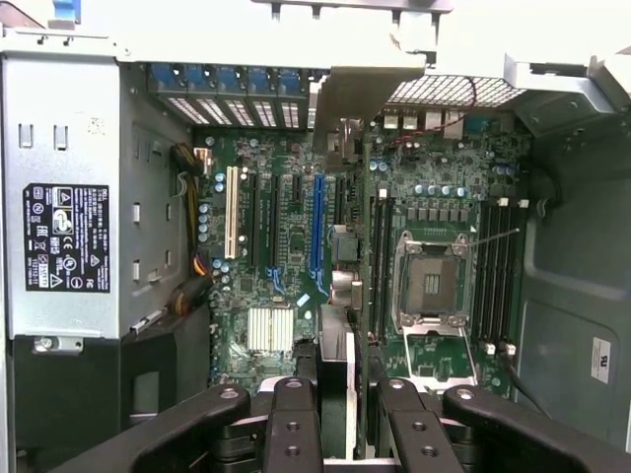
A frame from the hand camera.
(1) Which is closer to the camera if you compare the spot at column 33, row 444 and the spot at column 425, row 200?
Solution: spot at column 33, row 444
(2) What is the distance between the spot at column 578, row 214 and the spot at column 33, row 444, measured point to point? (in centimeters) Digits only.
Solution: 42.4
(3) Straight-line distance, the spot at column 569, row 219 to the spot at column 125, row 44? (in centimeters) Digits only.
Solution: 35.2
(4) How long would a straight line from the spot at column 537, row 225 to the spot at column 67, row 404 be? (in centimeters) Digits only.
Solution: 40.7
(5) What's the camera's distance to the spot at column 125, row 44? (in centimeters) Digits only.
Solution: 21.8
